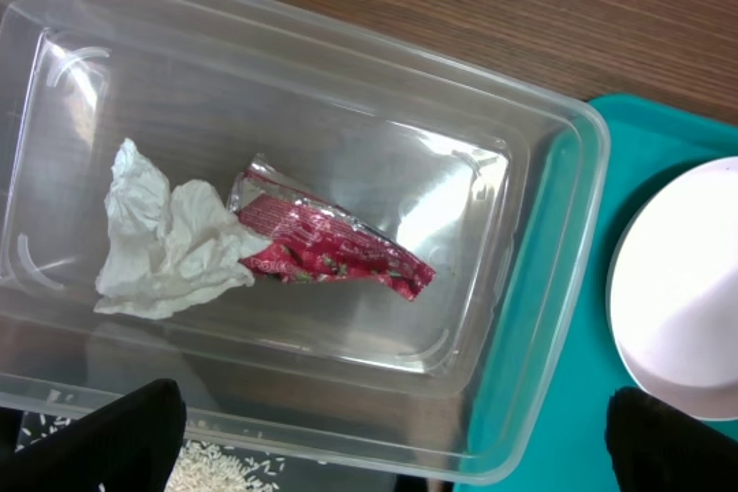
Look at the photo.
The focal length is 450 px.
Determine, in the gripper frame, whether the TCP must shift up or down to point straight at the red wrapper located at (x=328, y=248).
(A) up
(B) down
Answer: (B) down
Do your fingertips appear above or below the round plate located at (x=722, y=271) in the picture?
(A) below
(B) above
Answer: (A) below
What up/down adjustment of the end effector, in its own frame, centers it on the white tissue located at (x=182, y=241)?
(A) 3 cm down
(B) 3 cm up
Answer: (A) 3 cm down
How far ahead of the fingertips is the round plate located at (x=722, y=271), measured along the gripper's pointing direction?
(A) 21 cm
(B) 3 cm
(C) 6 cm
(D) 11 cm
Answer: (A) 21 cm
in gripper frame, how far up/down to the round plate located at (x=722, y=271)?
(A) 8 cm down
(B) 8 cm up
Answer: (A) 8 cm down
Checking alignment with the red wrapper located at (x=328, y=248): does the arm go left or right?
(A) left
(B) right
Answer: (A) left
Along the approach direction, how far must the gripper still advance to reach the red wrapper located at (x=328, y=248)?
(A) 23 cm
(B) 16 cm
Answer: (B) 16 cm
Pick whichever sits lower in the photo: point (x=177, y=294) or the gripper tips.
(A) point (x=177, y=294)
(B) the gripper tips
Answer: (B) the gripper tips
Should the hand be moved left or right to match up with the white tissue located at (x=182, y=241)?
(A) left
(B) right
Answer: (A) left
